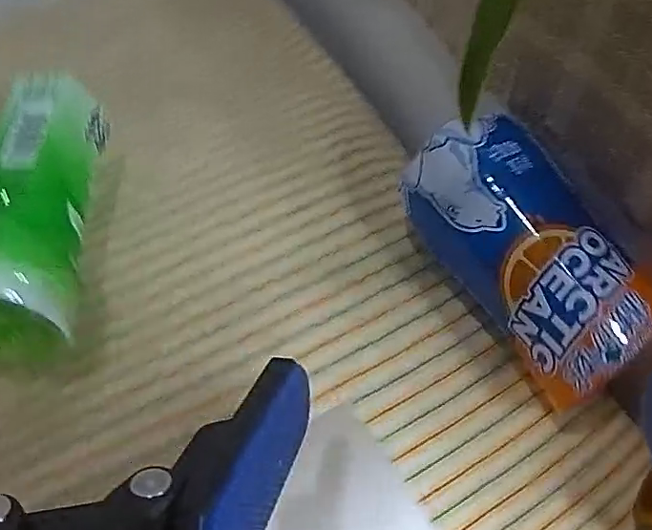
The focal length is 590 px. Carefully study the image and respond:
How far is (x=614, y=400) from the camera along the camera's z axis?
244 millimetres

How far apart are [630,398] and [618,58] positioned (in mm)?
158

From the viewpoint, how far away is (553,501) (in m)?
0.222

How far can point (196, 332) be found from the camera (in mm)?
254

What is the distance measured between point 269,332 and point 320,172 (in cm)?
8.9

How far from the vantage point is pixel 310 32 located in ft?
1.248

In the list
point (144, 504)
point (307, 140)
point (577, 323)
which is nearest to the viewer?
point (144, 504)

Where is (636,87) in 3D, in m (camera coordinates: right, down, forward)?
(0.107, -0.062, 0.177)

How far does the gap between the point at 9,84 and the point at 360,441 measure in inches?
12.05

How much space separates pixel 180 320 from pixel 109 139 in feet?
0.374

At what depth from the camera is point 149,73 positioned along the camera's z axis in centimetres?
32.7

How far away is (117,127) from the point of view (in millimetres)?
306

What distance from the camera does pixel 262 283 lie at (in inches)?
10.42

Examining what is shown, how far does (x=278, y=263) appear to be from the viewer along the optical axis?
269mm

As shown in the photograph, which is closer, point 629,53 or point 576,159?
point 629,53

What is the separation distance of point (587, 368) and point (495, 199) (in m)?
0.073

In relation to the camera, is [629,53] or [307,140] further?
[307,140]

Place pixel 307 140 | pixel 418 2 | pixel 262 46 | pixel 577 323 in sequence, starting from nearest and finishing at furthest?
pixel 577 323 < pixel 418 2 < pixel 307 140 < pixel 262 46

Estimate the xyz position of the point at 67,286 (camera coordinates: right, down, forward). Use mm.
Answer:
(-105, 11, 220)

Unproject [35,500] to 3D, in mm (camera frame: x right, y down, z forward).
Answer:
(-129, 100, 216)

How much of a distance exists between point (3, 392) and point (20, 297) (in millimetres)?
67

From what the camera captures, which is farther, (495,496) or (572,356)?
(495,496)

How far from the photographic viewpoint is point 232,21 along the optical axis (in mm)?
352
